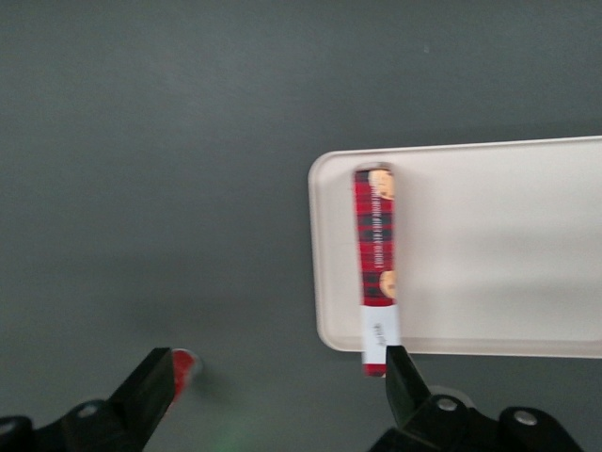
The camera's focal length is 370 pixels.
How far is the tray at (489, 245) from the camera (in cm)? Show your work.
Physical span ≈ 26.3 cm
Opposite edges: (455, 145), (455, 353)
Span in the image = 353 - 145 = 208 px
Depth = focal length · physical span / span in the image = 370 · 26.3 / 208 = 46.8 cm
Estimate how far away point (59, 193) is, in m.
0.511
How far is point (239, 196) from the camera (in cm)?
47.2
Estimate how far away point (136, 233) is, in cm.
50.6
